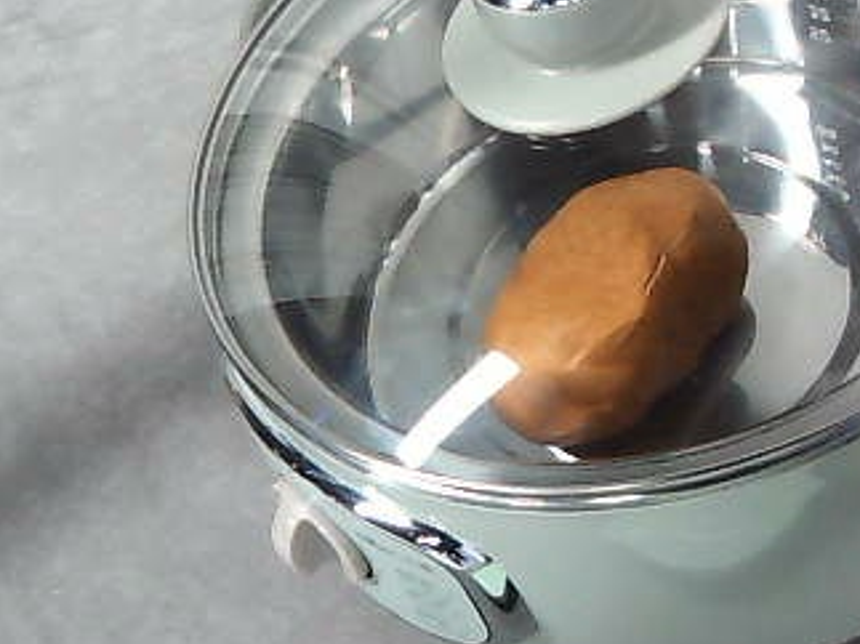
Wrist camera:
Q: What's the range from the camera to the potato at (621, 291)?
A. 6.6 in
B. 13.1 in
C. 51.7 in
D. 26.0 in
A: B.
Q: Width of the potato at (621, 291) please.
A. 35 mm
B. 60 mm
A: B.
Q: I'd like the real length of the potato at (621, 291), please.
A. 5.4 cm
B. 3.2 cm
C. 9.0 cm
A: C.
